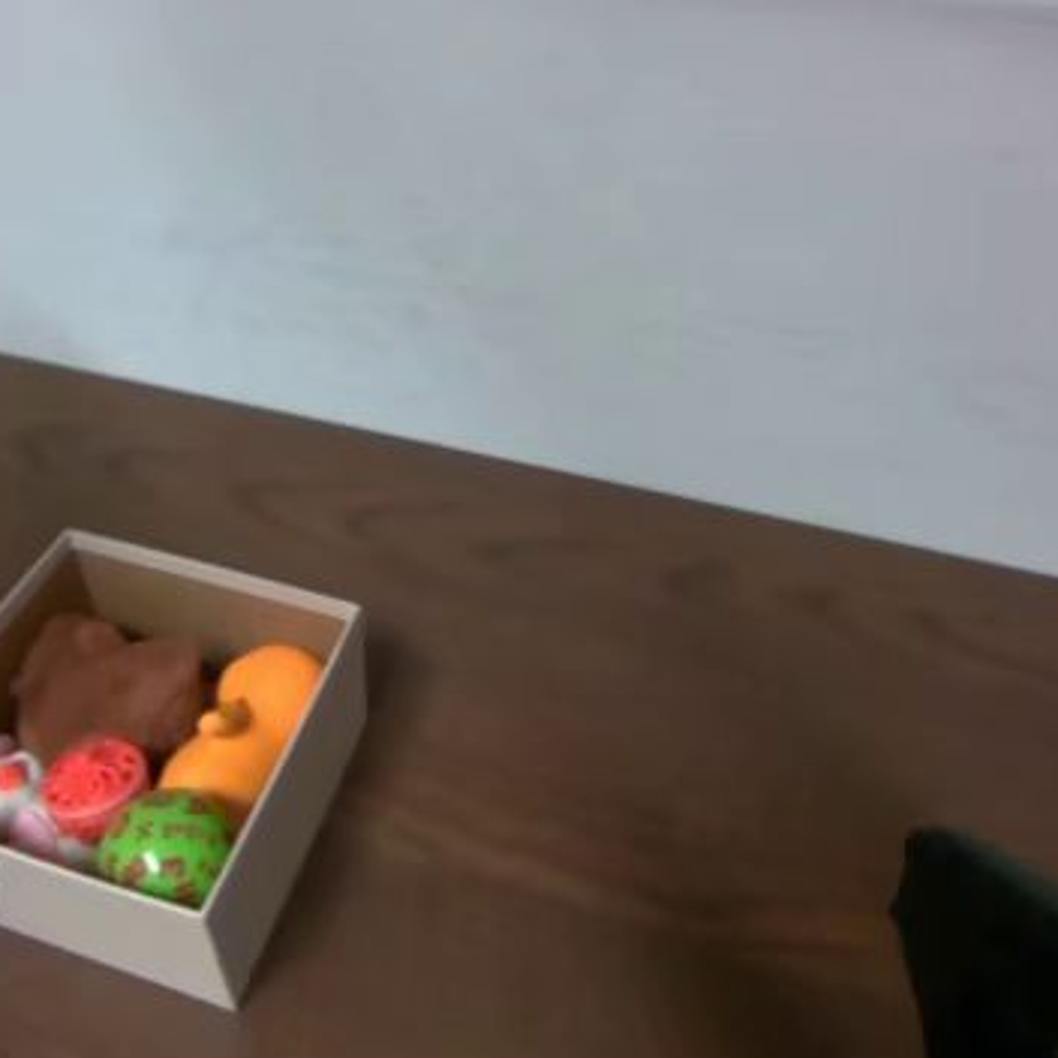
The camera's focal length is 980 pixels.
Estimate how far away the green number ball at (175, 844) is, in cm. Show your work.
Real size ≈ 5.4 cm
Endpoints: (112, 823), (223, 860)
Size in pixels = sqrt((223 - 112)^2 + (860 - 823)^2) = 117 px
Depth = focal length * real size / size in pixels = 980 * 5.4 / 117 = 45.2 cm
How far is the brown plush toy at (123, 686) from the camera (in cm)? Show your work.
Real size ≈ 10.5 cm
Endpoints: (13, 689), (202, 684)
Size in pixels = sqrt((202 - 13)^2 + (689 - 684)^2) = 189 px
Depth = focal length * real size / size in pixels = 980 * 10.5 / 189 = 54.4 cm
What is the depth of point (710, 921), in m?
0.509
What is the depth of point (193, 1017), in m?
0.470
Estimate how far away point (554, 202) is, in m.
0.626
